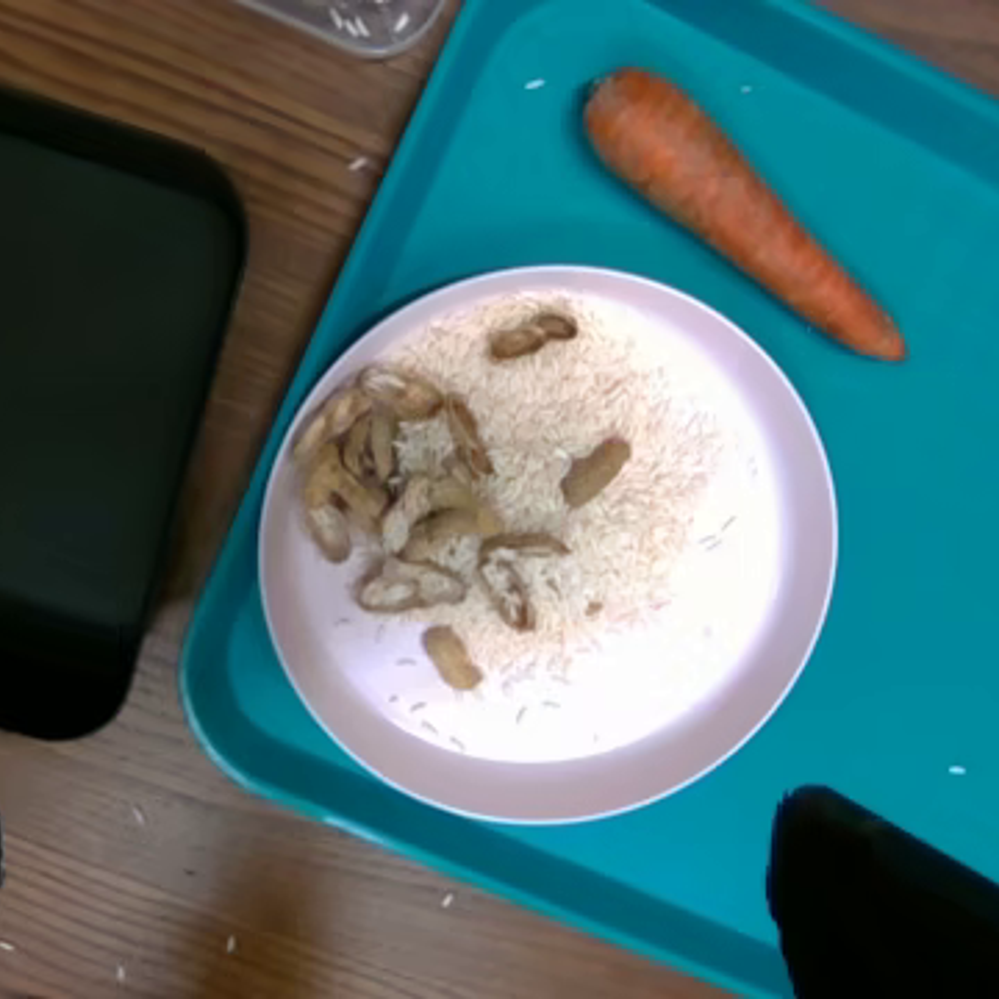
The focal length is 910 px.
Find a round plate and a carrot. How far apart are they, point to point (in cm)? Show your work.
Round plate: at (348, 650), depth ≈ 31.3 cm
Carrot: at (664, 148), depth ≈ 25.9 cm
Gap across the image ≈ 18.0 cm
Depth gap = 31.3 − 25.9 = 5.4 cm
Distance = √(gap across the image² + depth gap²) = √(18.0² + 5.4²) = 18.8 cm
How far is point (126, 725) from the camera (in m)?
0.33
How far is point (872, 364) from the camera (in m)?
0.30
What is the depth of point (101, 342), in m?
0.29
